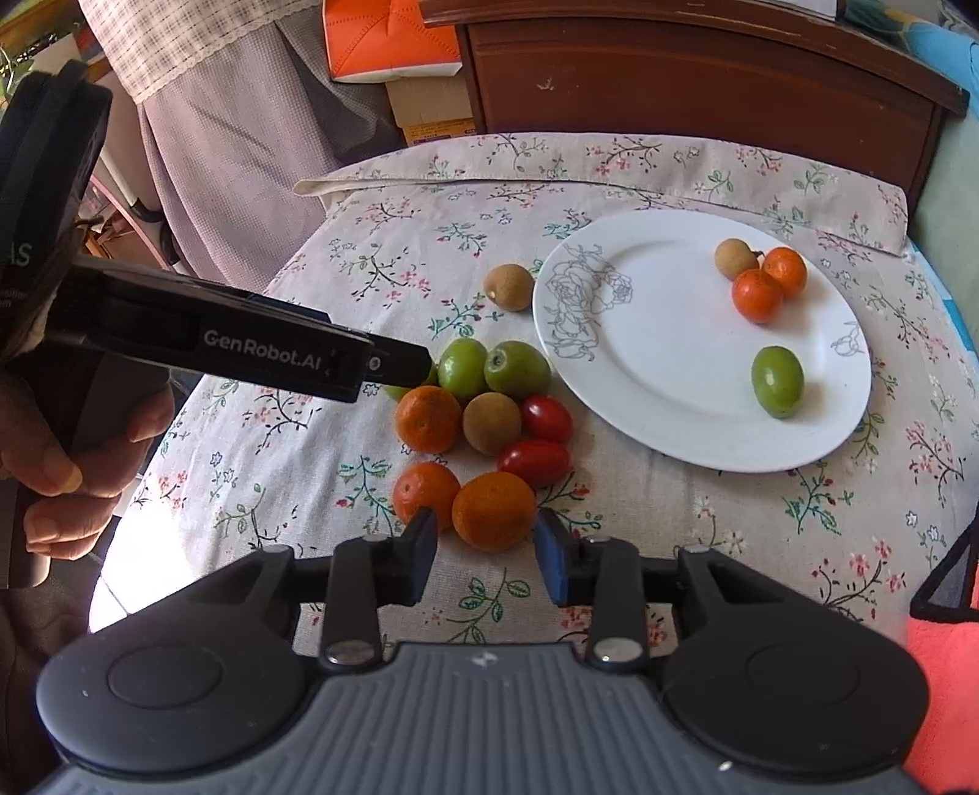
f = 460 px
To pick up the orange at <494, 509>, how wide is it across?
Maybe 3.2 cm.
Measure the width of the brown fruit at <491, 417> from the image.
Roughly 2.7 cm.
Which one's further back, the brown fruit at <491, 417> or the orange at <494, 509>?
It's the brown fruit.
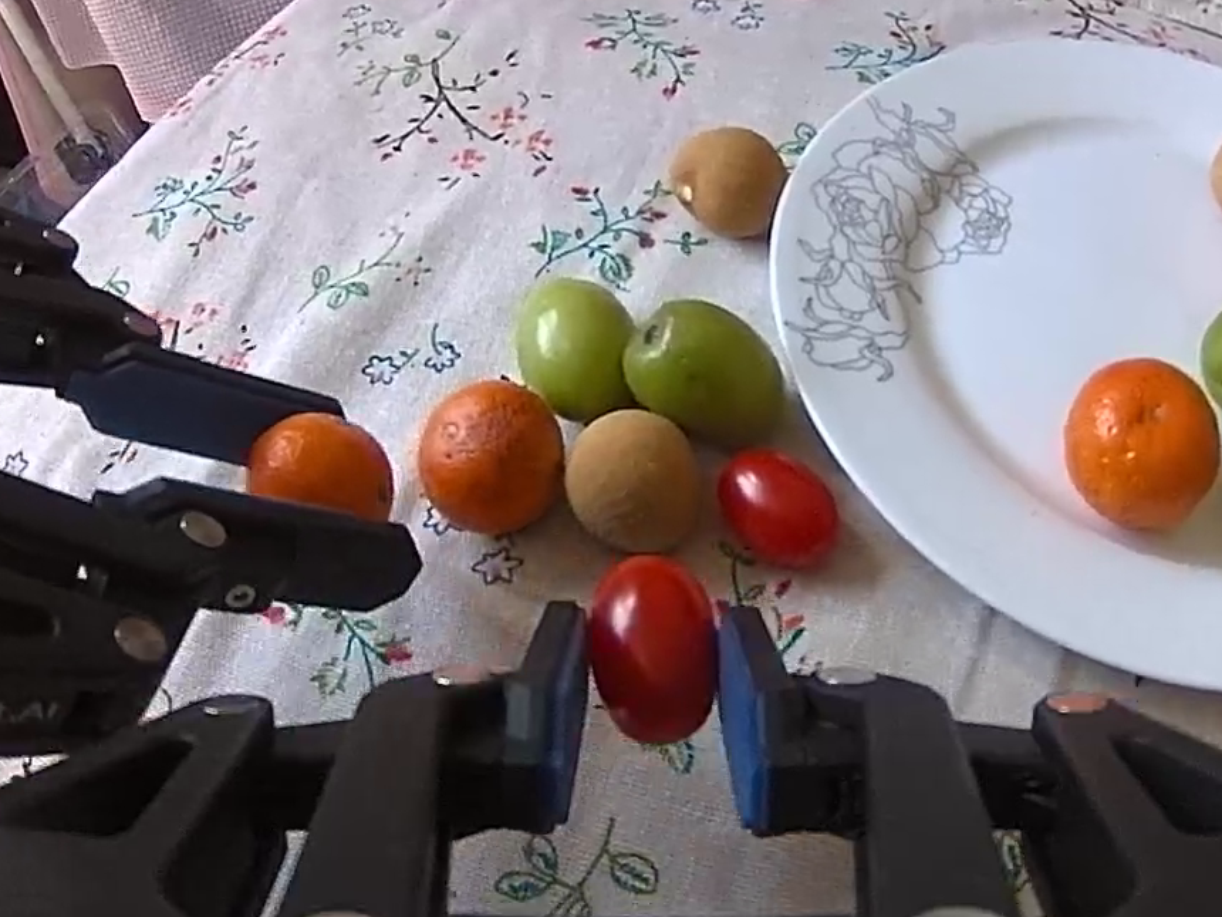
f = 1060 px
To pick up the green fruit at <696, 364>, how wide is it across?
Maybe 3.4 cm.
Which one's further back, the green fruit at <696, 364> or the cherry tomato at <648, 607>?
It's the green fruit.
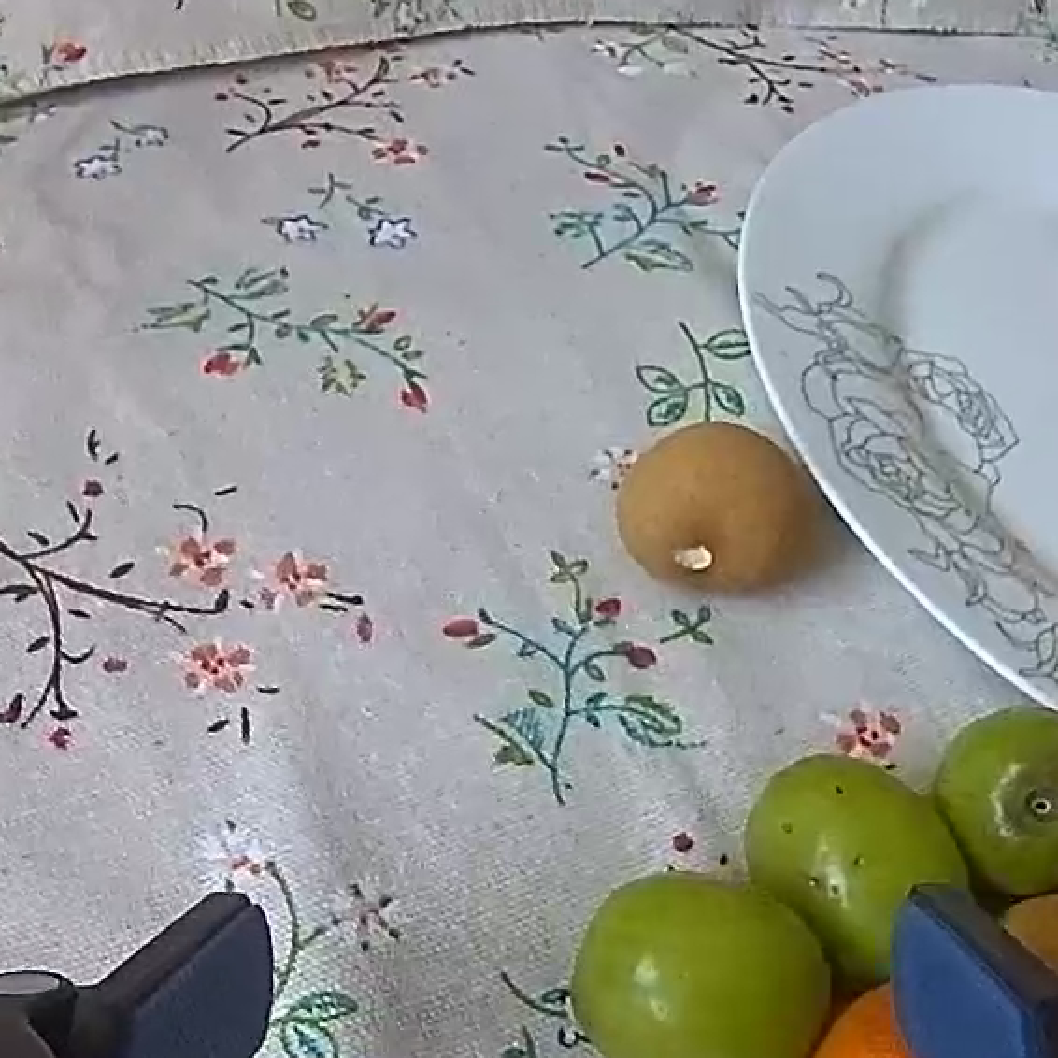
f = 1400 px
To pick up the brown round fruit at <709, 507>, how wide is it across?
Maybe 3.3 cm.
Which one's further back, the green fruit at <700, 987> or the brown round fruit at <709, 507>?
It's the brown round fruit.
